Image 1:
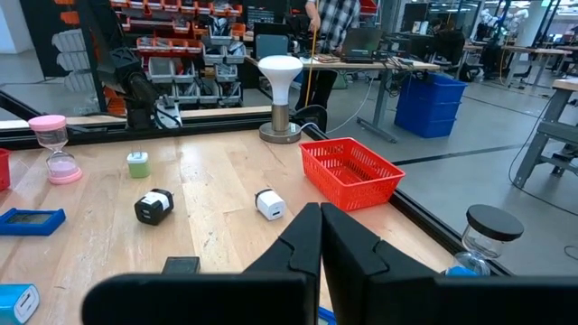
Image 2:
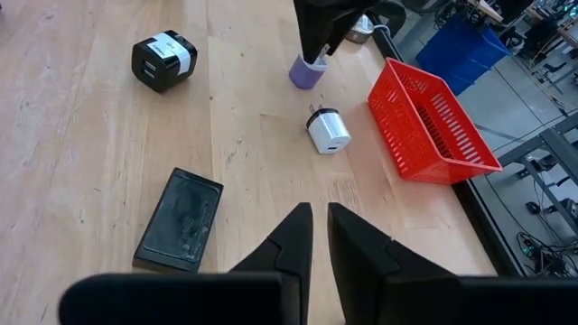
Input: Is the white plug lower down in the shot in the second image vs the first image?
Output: no
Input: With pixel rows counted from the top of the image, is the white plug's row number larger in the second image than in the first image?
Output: no
